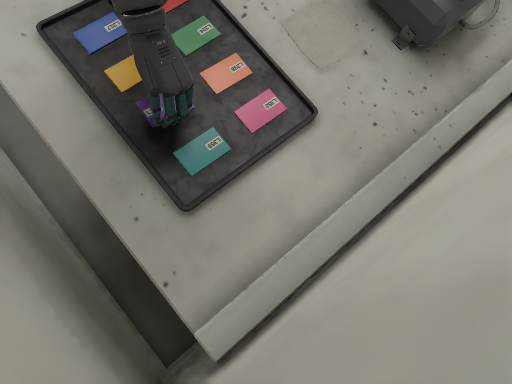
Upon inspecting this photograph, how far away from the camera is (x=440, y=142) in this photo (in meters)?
0.739

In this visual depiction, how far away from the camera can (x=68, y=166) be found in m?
0.669

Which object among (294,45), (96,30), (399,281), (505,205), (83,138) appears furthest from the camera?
(294,45)

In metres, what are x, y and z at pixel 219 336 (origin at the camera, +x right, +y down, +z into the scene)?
(-0.052, 0.207, 0.571)

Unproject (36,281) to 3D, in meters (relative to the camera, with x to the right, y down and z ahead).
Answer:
(-0.354, 0.144, 0.642)

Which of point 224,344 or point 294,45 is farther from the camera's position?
point 294,45

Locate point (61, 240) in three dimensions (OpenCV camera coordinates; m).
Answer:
(-0.600, 0.150, 1.228)

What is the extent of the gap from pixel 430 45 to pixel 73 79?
2.381 ft

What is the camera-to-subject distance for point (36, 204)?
1285mm

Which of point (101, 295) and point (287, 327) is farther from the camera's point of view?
point (101, 295)

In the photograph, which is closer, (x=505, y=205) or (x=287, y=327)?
(x=505, y=205)

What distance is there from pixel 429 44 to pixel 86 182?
0.744m

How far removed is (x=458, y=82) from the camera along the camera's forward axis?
2.846 ft

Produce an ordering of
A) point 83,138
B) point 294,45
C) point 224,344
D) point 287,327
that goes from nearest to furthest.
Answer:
point 287,327 → point 224,344 → point 83,138 → point 294,45

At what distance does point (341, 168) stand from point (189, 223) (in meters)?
0.303

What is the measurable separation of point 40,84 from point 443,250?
0.701m

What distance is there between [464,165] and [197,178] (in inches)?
16.43

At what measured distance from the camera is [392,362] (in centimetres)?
20.6

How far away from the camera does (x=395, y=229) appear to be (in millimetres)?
514

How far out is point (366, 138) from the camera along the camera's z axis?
78.5 cm

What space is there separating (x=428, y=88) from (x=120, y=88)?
24.69 inches

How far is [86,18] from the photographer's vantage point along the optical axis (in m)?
0.756

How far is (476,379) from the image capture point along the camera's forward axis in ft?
0.481
